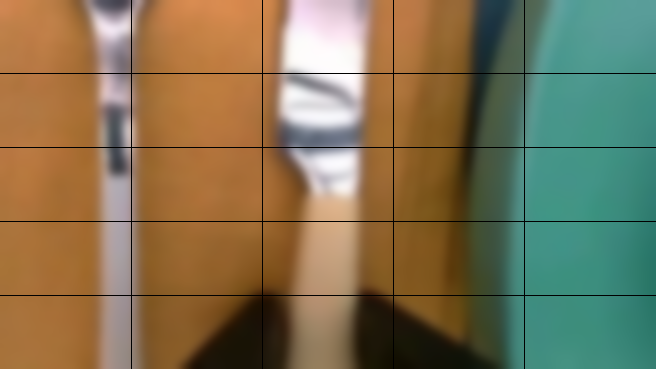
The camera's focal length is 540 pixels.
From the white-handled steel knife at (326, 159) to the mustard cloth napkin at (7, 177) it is 2.1 inches.
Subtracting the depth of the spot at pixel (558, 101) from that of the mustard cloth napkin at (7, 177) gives -1.7 inches.
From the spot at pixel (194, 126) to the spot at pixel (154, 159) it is 0.3 inches.
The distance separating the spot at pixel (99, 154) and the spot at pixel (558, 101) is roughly 3.7 inches.
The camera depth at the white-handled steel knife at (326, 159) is 3.8 inches.
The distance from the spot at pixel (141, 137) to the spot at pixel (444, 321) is 2.8 inches.
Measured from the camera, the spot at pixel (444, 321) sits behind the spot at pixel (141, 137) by 1.1 inches.
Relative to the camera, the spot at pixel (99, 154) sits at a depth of 3.3 inches.
